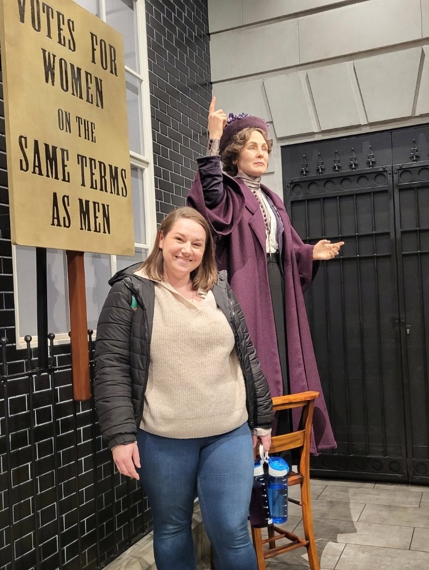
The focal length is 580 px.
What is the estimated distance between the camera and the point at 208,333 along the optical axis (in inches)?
69.9

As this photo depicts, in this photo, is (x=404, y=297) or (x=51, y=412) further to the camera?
(x=404, y=297)

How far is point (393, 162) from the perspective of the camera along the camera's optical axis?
12.0ft

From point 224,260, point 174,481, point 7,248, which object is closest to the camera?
point 174,481

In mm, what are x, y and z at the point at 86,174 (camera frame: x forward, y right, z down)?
(2004, -438, -379)

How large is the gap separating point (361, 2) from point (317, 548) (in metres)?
3.25

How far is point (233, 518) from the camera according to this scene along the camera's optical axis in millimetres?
1734

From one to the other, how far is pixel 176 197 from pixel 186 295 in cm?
184

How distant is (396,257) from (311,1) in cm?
177

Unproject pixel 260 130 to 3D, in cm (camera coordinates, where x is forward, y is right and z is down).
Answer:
(258, 20, -68)

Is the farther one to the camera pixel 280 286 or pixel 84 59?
pixel 280 286

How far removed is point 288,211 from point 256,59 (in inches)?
42.1

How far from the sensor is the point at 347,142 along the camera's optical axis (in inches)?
148

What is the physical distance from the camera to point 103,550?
2500mm

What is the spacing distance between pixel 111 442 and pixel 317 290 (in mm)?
2417

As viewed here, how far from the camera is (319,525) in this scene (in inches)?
117

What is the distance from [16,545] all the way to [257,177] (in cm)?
178

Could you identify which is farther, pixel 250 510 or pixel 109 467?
pixel 109 467

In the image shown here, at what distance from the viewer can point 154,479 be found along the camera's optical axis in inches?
68.9

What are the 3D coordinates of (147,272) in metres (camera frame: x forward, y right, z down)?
(1.86, -0.21, -0.04)

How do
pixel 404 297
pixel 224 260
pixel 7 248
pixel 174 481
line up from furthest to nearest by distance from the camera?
1. pixel 404 297
2. pixel 224 260
3. pixel 7 248
4. pixel 174 481

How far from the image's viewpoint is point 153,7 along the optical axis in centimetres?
348

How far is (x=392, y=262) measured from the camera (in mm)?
3636
